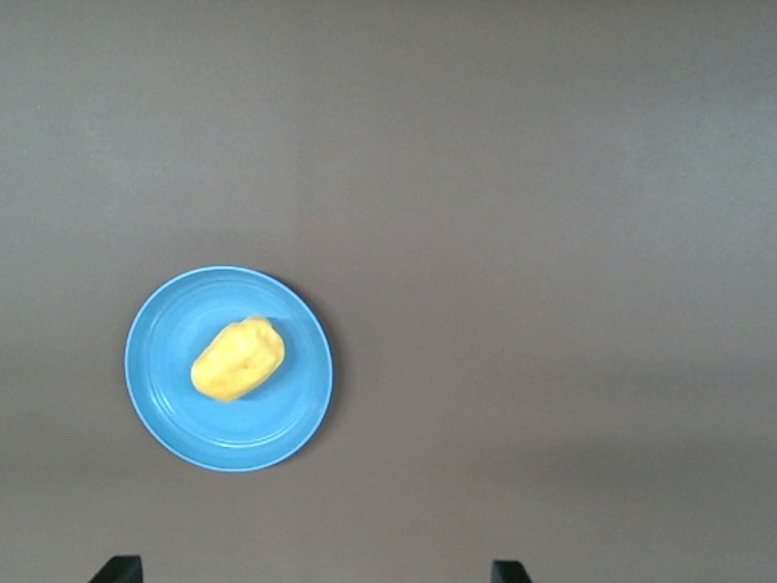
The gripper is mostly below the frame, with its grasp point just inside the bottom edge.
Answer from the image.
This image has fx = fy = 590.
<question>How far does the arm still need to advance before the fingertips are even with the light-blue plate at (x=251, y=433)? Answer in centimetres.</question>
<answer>I'd say 41.8 centimetres.</answer>
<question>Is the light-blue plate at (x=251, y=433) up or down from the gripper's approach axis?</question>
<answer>It's down in the gripper's frame.</answer>
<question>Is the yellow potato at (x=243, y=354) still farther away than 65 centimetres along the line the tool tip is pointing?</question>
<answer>Nope.</answer>
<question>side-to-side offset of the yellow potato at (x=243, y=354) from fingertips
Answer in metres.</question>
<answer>Around 0.090 metres to the left.</answer>
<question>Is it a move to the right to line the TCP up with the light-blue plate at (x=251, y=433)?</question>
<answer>Nope.</answer>
